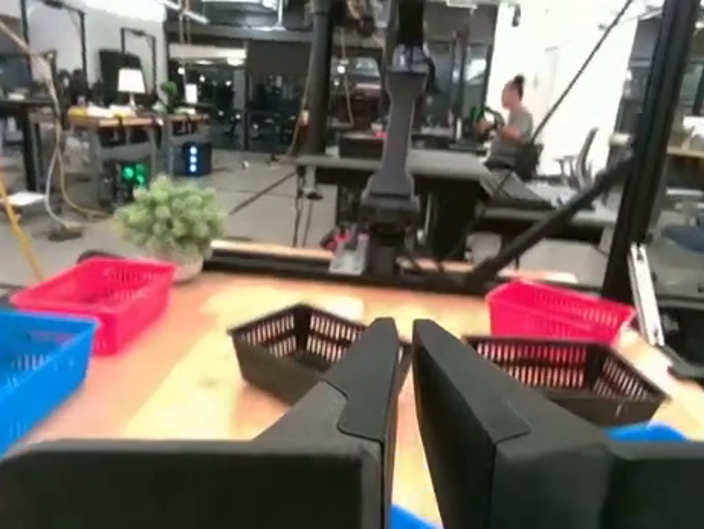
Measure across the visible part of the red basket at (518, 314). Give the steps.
True span ≈ 17.7 cm
Edges: (490, 306), (633, 316)
Span in the image = sqrt((633 - 490)^2 + (316 - 306)^2) = 143 px
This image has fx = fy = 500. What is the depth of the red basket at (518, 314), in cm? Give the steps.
Depth = focal length * true span / span in the image = 500 * 17.7 / 143 = 61.9 cm
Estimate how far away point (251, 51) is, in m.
4.343
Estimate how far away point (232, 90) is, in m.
4.457
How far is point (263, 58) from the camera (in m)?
4.353
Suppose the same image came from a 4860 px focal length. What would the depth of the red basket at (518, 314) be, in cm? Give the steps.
Depth = focal length * true span / span in the image = 4860 * 17.7 / 143 = 601.6 cm
